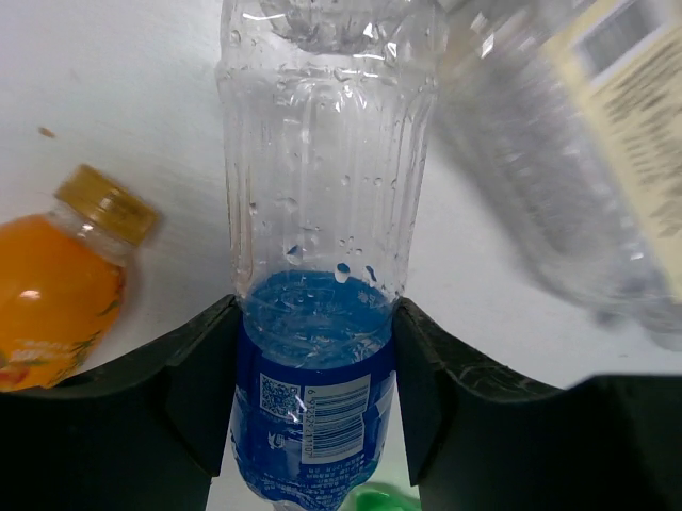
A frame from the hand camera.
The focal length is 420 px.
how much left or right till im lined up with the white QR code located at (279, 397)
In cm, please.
Left by 1.0 cm.
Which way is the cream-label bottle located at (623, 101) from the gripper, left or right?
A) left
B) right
B)
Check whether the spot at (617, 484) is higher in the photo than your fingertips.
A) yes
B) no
B)
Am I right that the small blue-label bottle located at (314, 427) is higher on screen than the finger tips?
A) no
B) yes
A)
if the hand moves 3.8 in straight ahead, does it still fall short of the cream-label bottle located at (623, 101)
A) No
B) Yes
A)
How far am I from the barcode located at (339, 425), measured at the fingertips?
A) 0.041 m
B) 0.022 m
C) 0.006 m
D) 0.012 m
A)
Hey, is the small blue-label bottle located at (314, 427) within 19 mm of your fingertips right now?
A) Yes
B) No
B)
